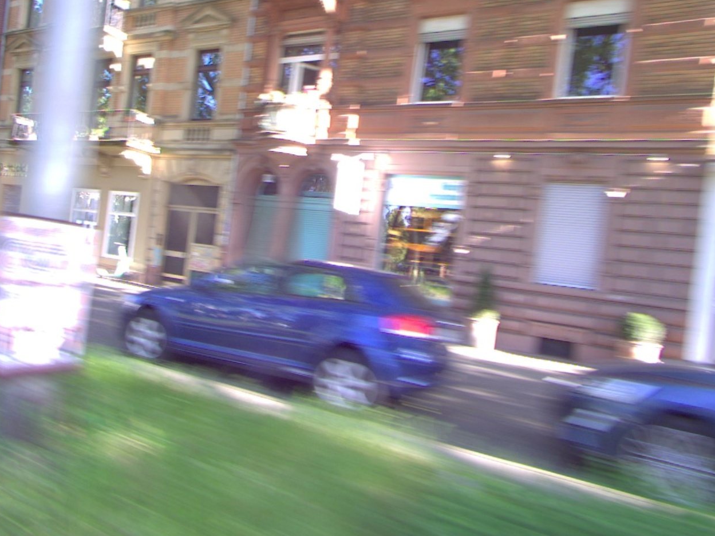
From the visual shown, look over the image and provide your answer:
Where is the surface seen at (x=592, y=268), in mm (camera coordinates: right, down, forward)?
(4852, 15, 12231)

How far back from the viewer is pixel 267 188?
16.8 m

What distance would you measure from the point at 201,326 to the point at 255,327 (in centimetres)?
72

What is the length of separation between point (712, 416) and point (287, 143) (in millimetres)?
12104

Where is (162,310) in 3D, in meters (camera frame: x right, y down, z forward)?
(-2.20, 0.46, 6.22)

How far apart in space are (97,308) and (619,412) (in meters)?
10.2

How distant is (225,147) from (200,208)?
208 centimetres

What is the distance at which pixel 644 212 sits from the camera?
11.7 m

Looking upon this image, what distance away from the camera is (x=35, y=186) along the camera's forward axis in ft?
10.7

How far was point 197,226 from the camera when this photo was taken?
1724cm

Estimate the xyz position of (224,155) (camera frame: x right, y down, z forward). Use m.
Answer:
(-3.93, -3.17, 16.35)

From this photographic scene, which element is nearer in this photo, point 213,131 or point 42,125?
point 42,125

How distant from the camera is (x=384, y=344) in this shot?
518cm

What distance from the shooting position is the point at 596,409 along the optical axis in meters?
4.37

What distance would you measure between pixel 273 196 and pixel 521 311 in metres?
7.72

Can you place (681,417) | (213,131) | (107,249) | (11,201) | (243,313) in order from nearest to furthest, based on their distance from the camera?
(681,417) < (243,313) < (213,131) < (107,249) < (11,201)

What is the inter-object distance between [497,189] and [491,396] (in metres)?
6.42

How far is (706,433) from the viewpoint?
4.01 meters

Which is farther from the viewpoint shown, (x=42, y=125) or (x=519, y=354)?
(x=519, y=354)

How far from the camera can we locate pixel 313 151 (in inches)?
583

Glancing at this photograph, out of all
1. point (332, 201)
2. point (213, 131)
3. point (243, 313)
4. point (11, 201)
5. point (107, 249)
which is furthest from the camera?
point (11, 201)

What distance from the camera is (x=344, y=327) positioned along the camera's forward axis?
529 cm

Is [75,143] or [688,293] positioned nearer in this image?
[75,143]
